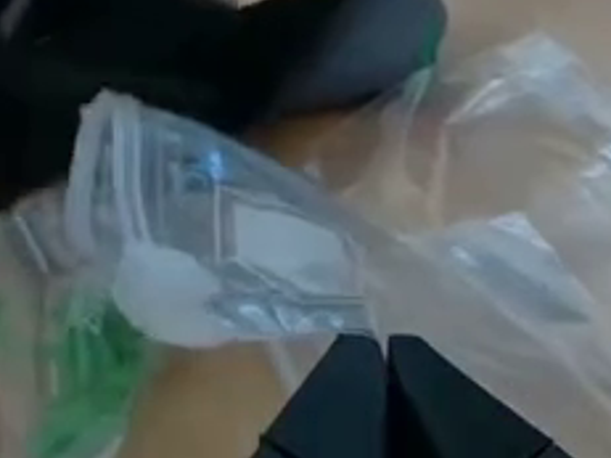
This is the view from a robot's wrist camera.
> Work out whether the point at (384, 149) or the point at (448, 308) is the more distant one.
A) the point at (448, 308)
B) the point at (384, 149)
B)
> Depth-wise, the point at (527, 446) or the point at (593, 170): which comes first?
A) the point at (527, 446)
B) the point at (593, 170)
A)
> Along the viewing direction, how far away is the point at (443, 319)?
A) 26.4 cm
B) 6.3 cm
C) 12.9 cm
A)
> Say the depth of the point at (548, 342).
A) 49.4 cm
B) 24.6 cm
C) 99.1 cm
B)
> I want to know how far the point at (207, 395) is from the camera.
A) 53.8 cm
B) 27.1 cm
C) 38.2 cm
B)
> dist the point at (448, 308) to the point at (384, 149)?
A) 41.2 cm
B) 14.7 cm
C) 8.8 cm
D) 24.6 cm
C)
